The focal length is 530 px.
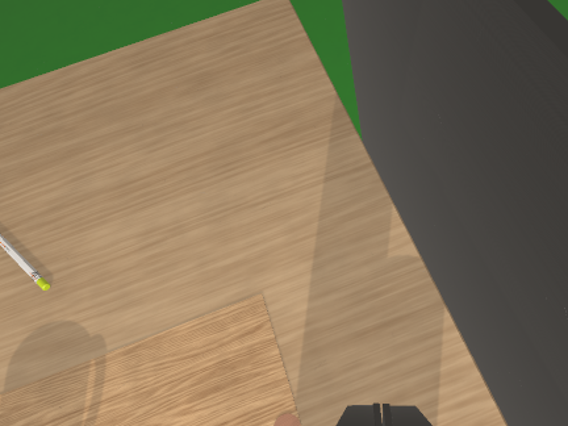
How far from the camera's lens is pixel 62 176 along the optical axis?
72.6 centimetres

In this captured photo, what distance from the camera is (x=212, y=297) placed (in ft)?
1.914

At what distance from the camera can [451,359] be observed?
1.616ft

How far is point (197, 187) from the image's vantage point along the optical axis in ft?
2.194

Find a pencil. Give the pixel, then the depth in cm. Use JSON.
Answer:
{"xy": [17, 257], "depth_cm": 65.9}

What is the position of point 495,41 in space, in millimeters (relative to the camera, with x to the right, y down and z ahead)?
(172, -140, 417)

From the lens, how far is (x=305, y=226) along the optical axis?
605 millimetres

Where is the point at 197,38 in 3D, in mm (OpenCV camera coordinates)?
(-130, -266, 824)

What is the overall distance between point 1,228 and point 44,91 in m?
0.238

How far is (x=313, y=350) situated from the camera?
1.732 feet

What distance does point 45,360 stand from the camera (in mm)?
588

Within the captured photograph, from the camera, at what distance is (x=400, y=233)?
57.4 cm
